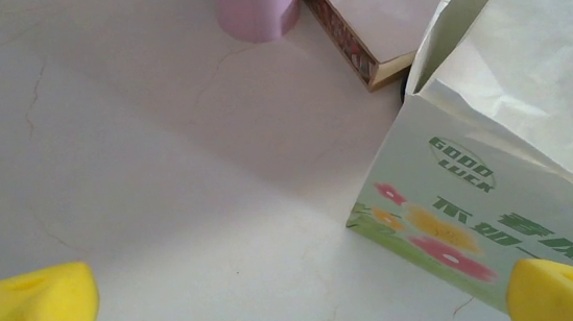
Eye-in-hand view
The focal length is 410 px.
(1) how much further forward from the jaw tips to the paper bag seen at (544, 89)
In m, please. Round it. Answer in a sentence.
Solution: Along where the gripper points, the separation between its tips and the paper bag seen at (544, 89) is 0.09 m.
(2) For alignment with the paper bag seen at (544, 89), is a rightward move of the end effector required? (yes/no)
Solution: Yes
